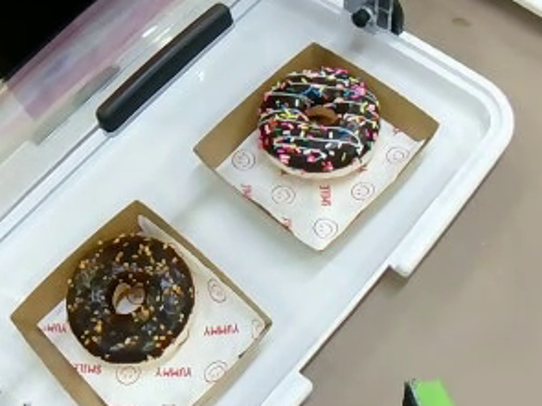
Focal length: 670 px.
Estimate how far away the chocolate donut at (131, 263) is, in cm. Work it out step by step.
Actual span ≈ 9.2 cm
Opposite edges: (130, 236), (130, 362)
Apparent span = 362 − 236 = 126 px
Depth = focal length × actual span / apparent span = 670 × 9.2 / 126 = 48.9 cm
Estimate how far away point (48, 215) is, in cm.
52.2
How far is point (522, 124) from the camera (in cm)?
50.9
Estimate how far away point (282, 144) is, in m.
0.490
